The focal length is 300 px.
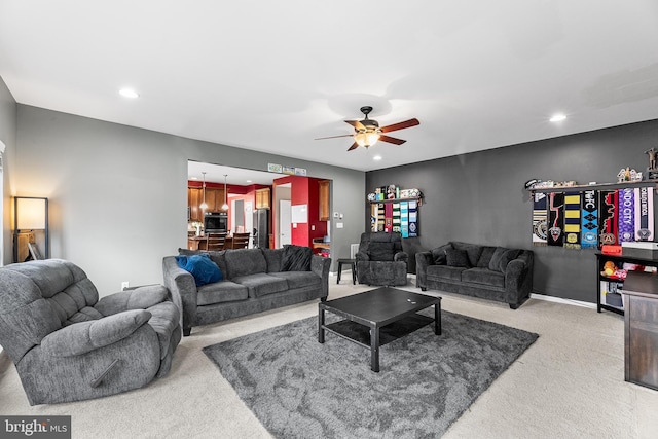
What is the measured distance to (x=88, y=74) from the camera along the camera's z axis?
260 centimetres

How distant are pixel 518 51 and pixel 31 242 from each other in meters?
4.88

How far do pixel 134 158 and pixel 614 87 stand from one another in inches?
214

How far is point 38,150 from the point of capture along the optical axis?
11.0ft

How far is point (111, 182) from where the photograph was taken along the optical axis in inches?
151

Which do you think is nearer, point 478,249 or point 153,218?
point 153,218

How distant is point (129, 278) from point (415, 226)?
5085 millimetres

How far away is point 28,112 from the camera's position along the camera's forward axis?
3301 millimetres

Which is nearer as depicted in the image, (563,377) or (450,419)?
(450,419)

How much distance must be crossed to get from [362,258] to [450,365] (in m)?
3.15

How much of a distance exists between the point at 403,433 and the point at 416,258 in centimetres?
378

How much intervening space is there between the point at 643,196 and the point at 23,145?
7.33m

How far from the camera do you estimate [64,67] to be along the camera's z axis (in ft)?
8.16

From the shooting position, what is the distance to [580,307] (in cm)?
420

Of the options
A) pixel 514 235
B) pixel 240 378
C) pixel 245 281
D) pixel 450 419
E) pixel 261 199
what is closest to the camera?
pixel 450 419

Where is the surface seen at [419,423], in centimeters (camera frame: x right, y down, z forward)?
(55, 124, 183)

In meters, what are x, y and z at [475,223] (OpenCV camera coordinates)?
(2.68, 0.08, 5.51)

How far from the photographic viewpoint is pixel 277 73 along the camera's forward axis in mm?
2559

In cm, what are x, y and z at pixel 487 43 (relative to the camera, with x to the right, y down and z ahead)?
(113, -125, 213)

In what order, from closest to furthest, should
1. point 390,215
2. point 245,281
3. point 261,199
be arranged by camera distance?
point 245,281
point 390,215
point 261,199

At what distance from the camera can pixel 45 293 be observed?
6.99 feet

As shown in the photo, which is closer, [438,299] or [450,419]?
[450,419]

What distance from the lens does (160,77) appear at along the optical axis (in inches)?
104
